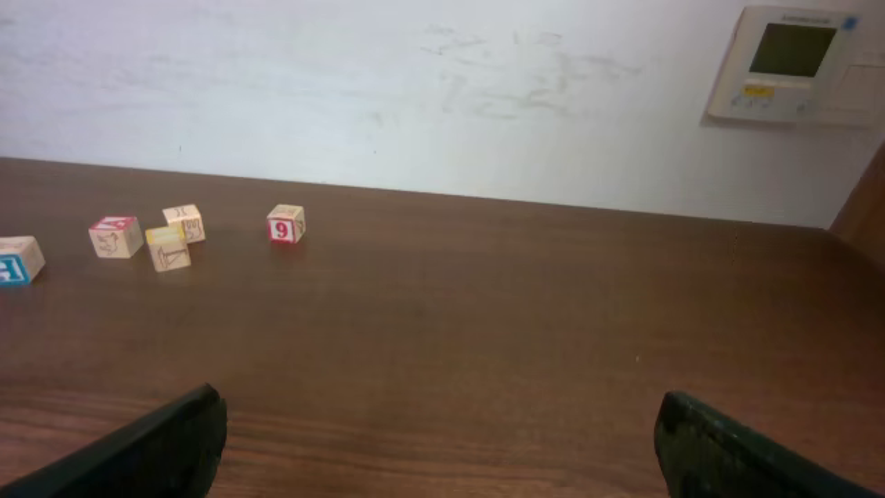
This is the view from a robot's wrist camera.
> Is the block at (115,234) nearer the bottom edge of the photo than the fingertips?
No.
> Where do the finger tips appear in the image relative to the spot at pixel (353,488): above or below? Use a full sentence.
The finger tips appear above the spot at pixel (353,488) in the image.
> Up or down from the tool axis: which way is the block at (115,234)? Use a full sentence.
In the gripper's frame, pointing straight at the block at (115,234) requires the gripper to move down.
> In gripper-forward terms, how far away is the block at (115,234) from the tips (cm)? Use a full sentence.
The approach depth from the fingertips to the block at (115,234) is about 30.7 cm.
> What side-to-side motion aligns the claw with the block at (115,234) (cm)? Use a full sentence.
The left/right gap between the gripper fingers and the block at (115,234) measures 30.2 cm left.
